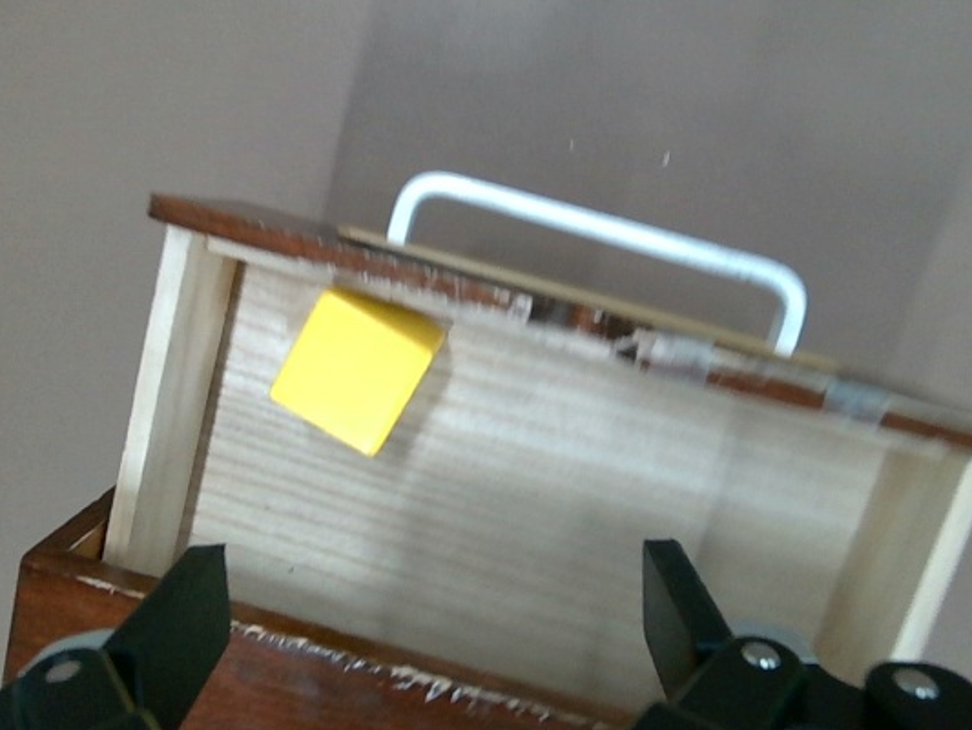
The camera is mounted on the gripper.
Would moving the white handle leftward in the camera view bring it horizontally closer to the yellow block at (358, 360)?
Yes.
If the white handle rolls and bumps the yellow block at (358, 360), does the yellow block at (358, 360) get pushed right or left as the camera sees it?
Left.
